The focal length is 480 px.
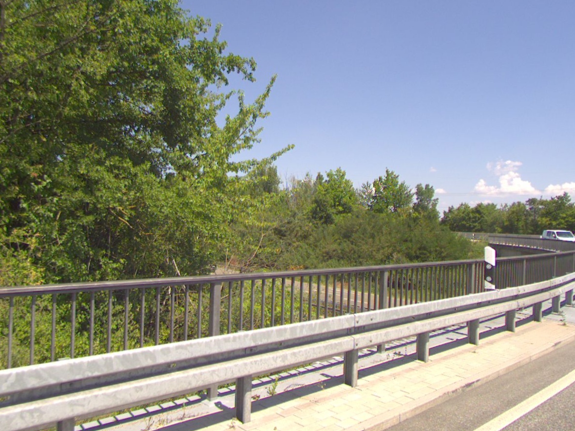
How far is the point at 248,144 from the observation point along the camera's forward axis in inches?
594

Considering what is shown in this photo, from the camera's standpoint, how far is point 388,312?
1523 inches

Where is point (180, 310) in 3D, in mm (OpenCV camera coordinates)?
(-2671, 2273, 11750)

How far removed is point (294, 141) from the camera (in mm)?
14078

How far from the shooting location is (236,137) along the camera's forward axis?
14.1 meters

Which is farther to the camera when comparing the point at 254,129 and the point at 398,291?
the point at 254,129

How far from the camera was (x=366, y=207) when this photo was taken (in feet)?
258

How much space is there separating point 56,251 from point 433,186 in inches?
2732

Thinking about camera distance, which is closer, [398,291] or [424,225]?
[398,291]

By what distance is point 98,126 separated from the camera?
35.6 feet

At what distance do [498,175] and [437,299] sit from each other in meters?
1.80

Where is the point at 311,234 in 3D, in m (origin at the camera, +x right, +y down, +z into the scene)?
(3.53, 2.83, 75.47)

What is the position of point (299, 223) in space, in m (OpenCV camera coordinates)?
(1.77, 1.26, 78.06)

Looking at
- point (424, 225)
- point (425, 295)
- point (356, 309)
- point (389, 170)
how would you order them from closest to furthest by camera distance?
point (425, 295) → point (356, 309) → point (424, 225) → point (389, 170)

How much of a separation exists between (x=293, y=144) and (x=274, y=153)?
635mm

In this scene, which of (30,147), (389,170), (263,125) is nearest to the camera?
(30,147)

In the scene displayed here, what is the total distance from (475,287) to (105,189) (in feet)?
19.4

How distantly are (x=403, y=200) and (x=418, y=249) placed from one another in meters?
15.6

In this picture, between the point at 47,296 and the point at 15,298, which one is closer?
the point at 15,298

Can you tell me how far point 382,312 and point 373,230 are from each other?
32.3 meters

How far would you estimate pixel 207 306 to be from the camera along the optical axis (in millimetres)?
10471

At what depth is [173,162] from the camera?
47.8 feet

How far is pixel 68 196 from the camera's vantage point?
7526 millimetres
